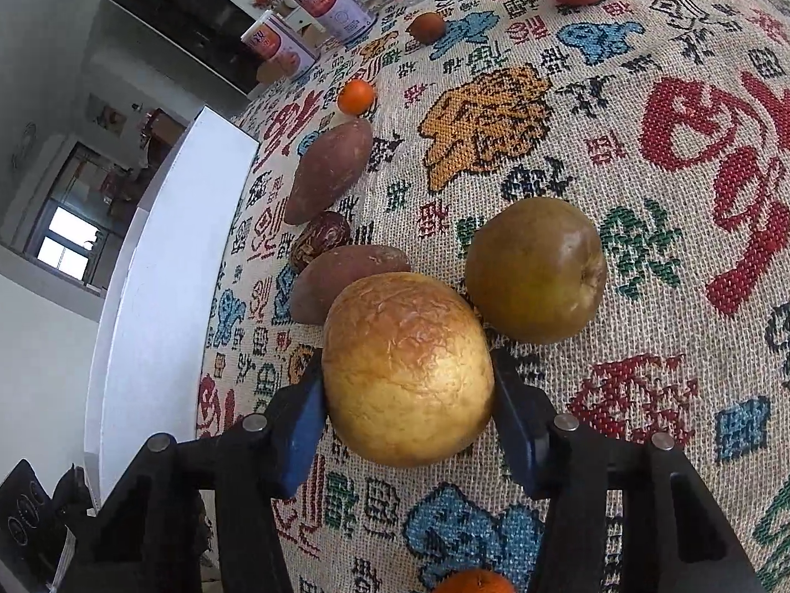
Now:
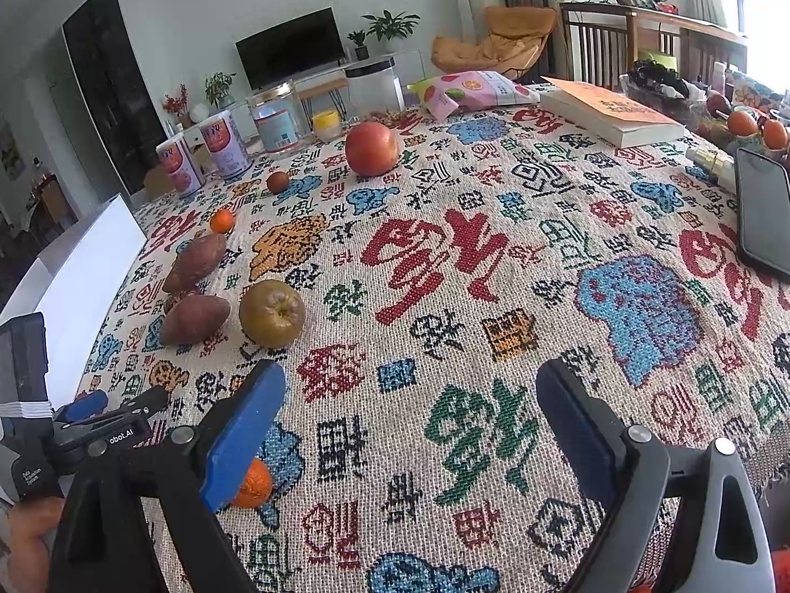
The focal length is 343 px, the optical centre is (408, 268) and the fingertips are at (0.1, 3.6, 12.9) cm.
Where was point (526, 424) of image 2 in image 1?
out of view
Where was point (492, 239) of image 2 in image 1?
out of view
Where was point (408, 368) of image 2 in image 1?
[759, 416]
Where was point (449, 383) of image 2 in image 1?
out of view
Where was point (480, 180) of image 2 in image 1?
[765, 31]
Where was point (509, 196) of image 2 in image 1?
out of view
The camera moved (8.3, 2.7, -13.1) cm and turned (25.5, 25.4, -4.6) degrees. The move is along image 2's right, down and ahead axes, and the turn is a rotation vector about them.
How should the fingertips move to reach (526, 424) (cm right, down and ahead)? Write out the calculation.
In image 1: out of view, so can't triangulate
Estimated depth ≈ 16.0 cm
Right of the camera ≈ 6.2 cm
Down from the camera ≈ 8.2 cm
From the fingertips = (right, down, depth) - fingertips = (6.2, 8.2, 16.0) - (0.1, 3.6, 12.9) = (6.1, 4.6, 3.1) cm
Between the fingers? no
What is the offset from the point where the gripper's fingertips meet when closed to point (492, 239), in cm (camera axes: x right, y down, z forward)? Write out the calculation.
In image 1: out of view, so can't triangulate
Estimated depth ≈ 27.5 cm
Right of the camera ≈ 6.9 cm
Down from the camera ≈ -2.4 cm
From the fingertips = (right, down, depth) - fingertips = (6.9, -2.4, 27.5) - (0.1, 3.6, 12.9) = (6.8, -6.0, 14.6) cm
Between the fingers? no
